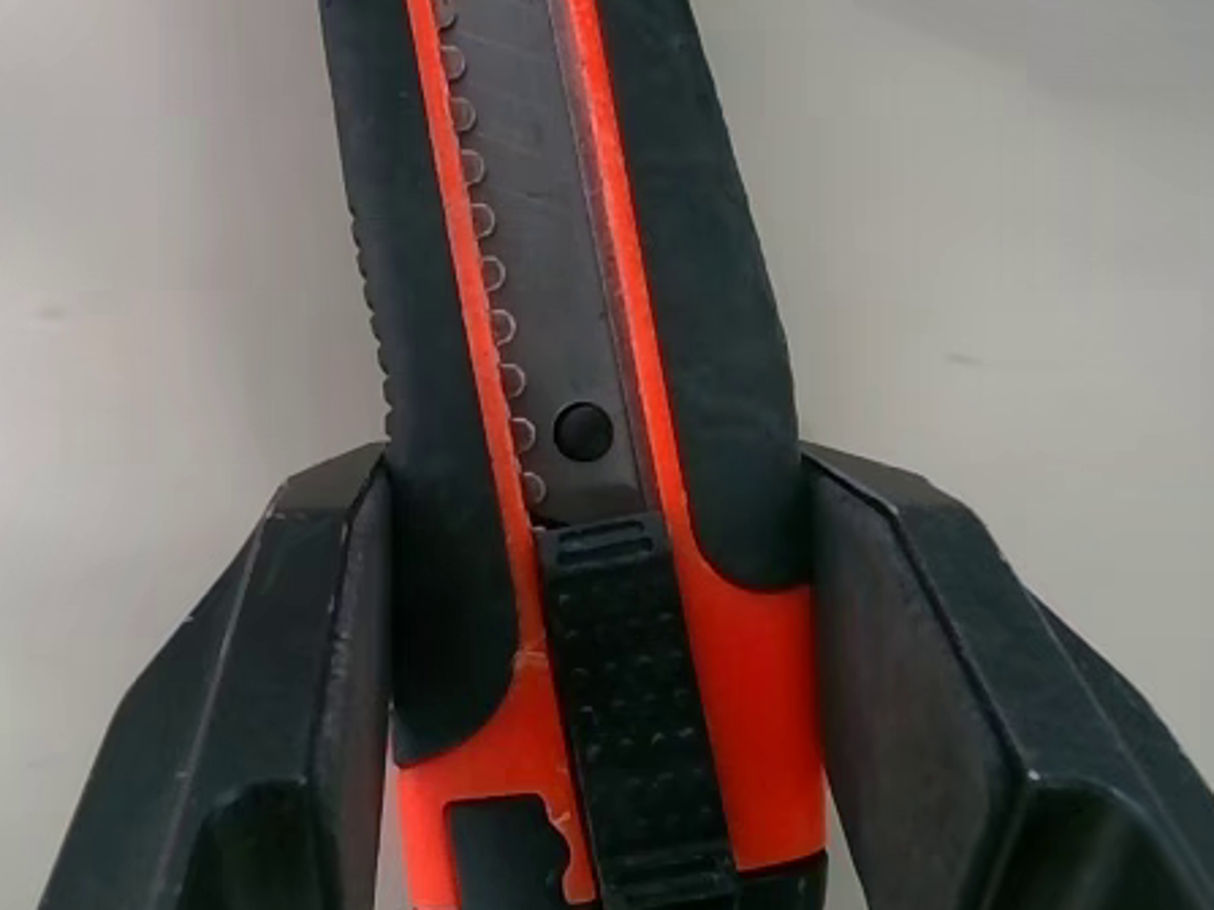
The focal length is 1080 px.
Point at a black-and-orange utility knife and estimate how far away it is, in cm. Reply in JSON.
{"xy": [604, 721], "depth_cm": 8.7}
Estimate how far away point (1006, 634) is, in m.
0.068
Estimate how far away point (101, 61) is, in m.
0.104
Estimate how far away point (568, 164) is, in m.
0.094
